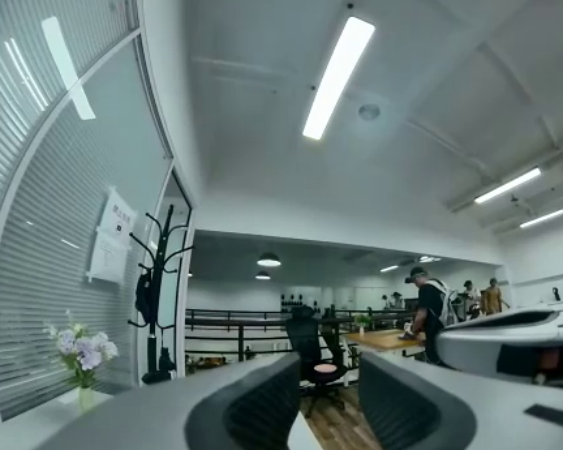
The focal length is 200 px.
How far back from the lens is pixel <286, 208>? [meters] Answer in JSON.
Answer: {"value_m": 2.936}
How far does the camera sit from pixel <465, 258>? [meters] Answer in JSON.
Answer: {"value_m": 3.233}
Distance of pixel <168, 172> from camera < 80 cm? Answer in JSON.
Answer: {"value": false}
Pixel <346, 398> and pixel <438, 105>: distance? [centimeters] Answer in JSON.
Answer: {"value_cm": 394.1}
